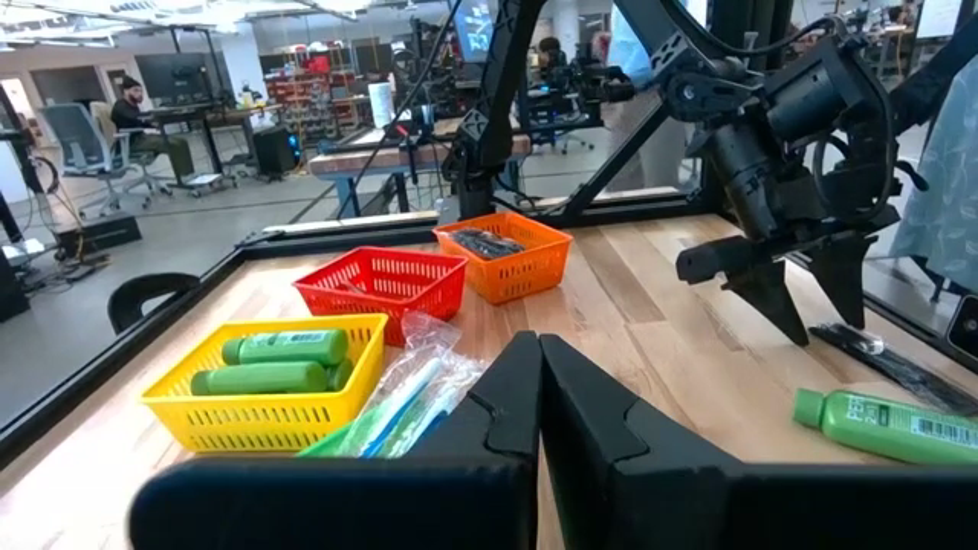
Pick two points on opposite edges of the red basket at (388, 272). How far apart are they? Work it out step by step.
True span ≈ 16.5 cm
Edges: (295, 285), (460, 304)
Apparent span = √((460 − 295)² + (304 − 285)²) = 166 px
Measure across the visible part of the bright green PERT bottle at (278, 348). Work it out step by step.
True span ≈ 10.3 cm
Edges: (222, 348), (347, 348)
Apparent span = 347 − 222 = 125 px
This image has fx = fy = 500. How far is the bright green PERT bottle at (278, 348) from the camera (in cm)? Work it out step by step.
Distance = focal length × true span ÷ apparent span = 500 × 10.3 ÷ 125 = 41.2 cm
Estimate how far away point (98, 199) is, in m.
3.76
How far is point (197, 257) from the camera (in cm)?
297.1
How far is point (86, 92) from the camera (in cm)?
381.5
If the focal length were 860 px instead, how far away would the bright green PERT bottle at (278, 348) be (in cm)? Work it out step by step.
Distance = focal length × true span ÷ apparent span = 860 × 10.3 ÷ 125 = 70.9 cm
